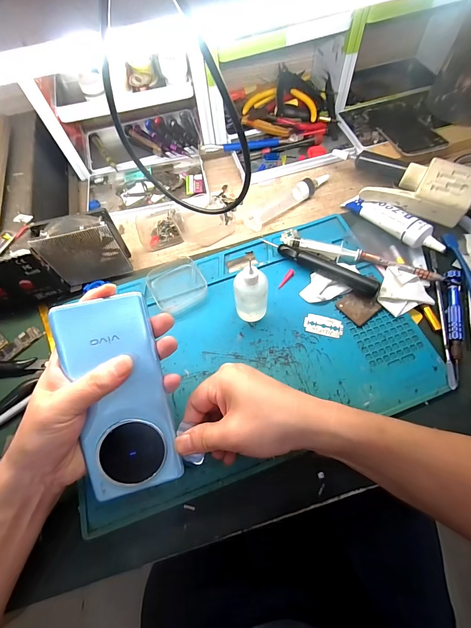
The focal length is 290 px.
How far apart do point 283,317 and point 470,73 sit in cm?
42.4

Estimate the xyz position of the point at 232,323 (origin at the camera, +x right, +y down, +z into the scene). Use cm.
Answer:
(-0.3, 1.1, 33.7)

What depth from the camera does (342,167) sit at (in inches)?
17.37

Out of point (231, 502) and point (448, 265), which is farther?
point (448, 265)

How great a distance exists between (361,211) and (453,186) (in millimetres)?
102

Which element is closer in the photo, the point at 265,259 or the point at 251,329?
the point at 251,329

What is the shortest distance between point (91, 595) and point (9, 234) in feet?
3.561

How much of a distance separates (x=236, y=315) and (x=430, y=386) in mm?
215

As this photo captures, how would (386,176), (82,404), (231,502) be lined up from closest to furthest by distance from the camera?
1. (82,404)
2. (231,502)
3. (386,176)

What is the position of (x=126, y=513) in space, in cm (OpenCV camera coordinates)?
(-9.8, 18.0, 26.0)

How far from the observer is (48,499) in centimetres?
23.1

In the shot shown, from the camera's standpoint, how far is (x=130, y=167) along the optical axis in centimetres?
46.1

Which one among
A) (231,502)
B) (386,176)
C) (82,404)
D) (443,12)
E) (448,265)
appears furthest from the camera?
(443,12)

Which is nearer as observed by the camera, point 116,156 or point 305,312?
point 305,312

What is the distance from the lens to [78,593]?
85.6 cm

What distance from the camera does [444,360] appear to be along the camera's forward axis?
30.2 cm

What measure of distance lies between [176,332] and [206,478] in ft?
0.503

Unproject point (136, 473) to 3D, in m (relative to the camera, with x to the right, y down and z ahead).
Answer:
(-0.083, 0.135, 0.243)

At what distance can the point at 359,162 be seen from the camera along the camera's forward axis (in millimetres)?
401

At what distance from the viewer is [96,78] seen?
14.68 inches

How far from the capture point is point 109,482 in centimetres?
24.0

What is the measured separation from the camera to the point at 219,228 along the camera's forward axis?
404mm

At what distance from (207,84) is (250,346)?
14.17 inches
